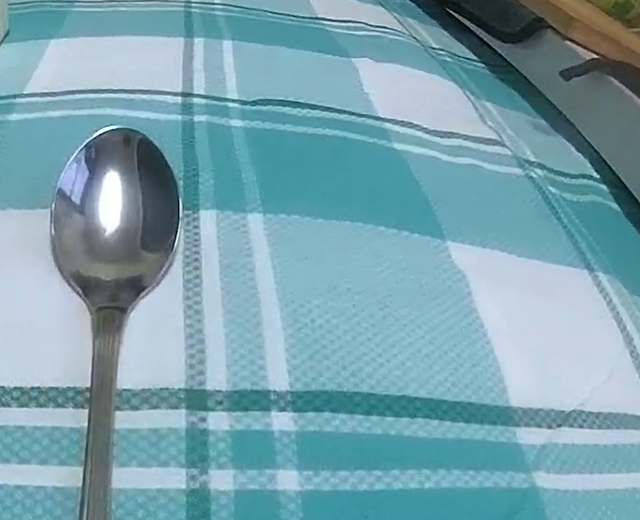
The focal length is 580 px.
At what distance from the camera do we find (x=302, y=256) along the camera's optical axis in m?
0.19

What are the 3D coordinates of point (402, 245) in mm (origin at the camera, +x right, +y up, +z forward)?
(30, 6, 211)

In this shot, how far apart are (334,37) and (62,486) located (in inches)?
13.67

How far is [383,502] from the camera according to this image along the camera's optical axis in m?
0.13

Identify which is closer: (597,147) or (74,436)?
(74,436)

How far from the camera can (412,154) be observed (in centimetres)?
27.0

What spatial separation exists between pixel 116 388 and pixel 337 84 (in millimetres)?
231

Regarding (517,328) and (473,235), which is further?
(473,235)

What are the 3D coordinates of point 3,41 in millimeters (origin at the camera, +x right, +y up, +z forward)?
(-170, 142, 289)

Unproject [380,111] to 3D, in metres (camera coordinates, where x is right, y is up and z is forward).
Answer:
(0.035, 0.079, 0.298)

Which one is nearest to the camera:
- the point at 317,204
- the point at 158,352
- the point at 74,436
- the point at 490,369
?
the point at 74,436

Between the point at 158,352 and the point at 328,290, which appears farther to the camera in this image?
the point at 328,290

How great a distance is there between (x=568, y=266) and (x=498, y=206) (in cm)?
4.1

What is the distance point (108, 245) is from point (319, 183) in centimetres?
9.7

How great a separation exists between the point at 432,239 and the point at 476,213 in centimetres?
3.9

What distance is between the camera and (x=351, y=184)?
9.18 inches

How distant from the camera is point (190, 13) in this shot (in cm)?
36.5

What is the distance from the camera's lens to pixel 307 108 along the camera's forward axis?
27.8cm

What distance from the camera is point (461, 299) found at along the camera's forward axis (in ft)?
0.65

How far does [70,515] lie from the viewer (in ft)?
0.35

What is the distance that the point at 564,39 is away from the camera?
0.36m

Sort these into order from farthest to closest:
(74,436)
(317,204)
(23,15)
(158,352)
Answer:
(23,15) > (317,204) > (158,352) > (74,436)

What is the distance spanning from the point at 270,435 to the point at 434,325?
0.07 metres
